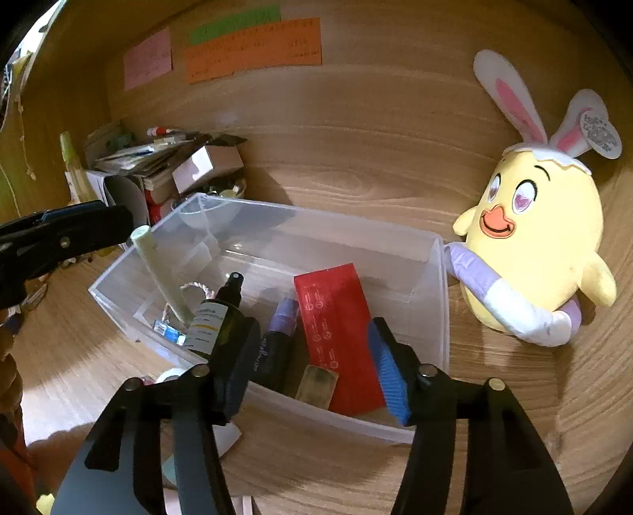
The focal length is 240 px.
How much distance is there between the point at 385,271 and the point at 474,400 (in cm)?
17.2

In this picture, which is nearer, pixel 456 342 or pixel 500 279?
pixel 500 279

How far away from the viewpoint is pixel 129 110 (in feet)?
0.99

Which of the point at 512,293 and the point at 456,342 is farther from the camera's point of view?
the point at 456,342

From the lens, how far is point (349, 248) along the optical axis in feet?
0.74

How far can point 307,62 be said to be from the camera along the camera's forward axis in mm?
208

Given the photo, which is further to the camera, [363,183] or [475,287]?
[363,183]

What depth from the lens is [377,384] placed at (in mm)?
161

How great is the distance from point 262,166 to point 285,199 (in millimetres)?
57

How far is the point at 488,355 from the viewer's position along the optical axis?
0.17 m

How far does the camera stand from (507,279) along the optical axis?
13.6cm

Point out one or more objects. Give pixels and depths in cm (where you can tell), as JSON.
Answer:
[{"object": "full red flat packet", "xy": [336, 336], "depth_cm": 18.3}, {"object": "purple-capped dark tube", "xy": [277, 340], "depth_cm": 17.1}, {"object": "yellow bunny-eared plush", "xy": [533, 245]}, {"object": "dark spray bottle", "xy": [217, 316], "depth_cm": 16.6}]

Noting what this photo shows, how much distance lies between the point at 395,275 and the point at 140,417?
0.22m

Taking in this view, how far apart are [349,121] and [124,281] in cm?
28.7

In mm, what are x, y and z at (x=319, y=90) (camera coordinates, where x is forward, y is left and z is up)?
(229, -8, 198)

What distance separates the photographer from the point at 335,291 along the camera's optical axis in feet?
0.67

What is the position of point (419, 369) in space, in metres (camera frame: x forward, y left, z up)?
(0.074, -0.038, -0.037)

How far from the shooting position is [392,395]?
76 mm
